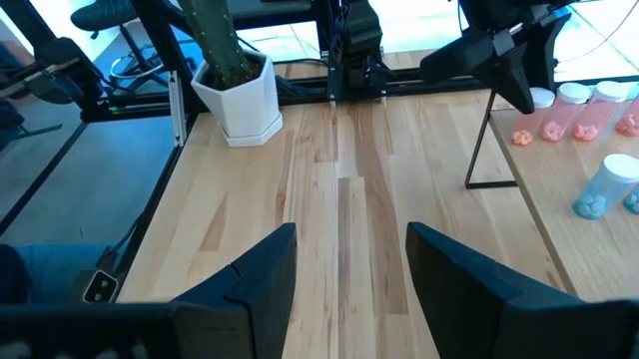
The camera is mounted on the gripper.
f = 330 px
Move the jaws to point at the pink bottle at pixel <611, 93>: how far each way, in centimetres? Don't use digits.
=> twenty-seven centimetres to the right, two centimetres up
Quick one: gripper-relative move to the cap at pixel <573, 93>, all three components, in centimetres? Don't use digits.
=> twenty-three centimetres to the right, two centimetres up, twenty-three centimetres forward
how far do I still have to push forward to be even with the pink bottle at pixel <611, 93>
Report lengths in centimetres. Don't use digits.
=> twenty-three centimetres
